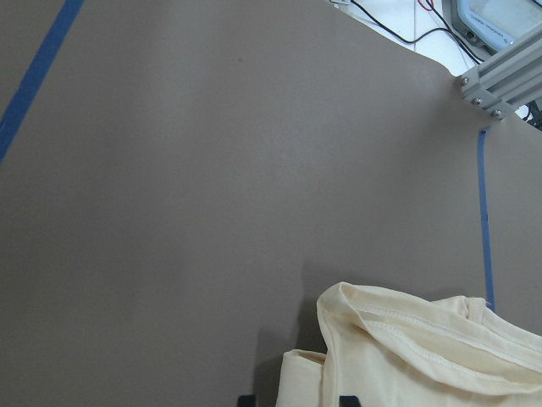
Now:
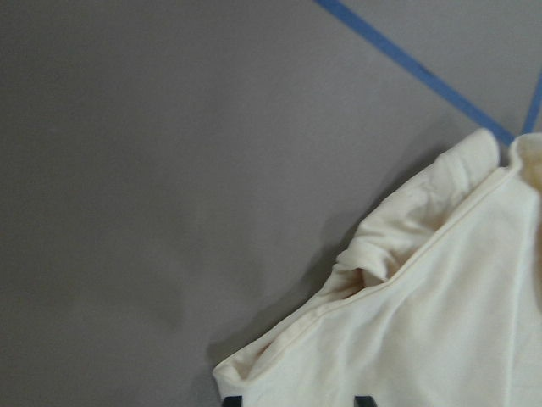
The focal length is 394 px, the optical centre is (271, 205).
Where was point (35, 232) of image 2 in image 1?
out of view
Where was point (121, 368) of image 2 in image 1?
out of view
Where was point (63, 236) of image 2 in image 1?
out of view
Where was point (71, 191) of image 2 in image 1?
out of view
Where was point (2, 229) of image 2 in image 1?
out of view
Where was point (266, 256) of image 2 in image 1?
out of view
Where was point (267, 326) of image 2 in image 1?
out of view
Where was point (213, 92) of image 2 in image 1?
out of view
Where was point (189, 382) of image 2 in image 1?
out of view
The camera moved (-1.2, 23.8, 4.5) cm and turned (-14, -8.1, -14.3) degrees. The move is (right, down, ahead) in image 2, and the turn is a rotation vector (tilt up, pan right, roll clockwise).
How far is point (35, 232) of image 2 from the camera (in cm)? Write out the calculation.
In image 1: out of view, so can't triangulate
Estimated depth ~ 17.3 cm
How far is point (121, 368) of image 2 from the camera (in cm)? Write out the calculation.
In image 1: out of view, so can't triangulate
Estimated depth ~ 18.6 cm
